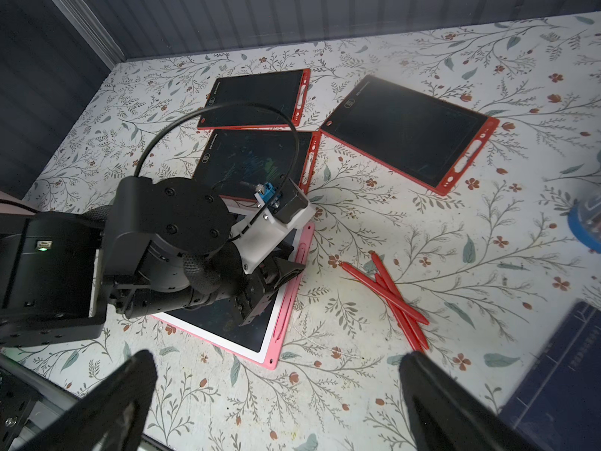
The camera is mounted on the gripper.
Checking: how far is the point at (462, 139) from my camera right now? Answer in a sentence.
In camera coordinates, the point at (462, 139) has a depth of 380 millimetres.
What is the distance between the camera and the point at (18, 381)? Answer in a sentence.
The range from the camera to the point at (18, 381) is 350 millimetres.
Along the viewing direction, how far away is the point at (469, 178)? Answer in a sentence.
The estimated depth of the point at (469, 178) from the camera is 359 millimetres.
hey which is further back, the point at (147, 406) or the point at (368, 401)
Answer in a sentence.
As for the point at (147, 406) and the point at (368, 401), the farther away is the point at (368, 401).
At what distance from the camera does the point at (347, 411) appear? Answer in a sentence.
As far as I can tell, the point at (347, 411) is 277 millimetres from the camera.
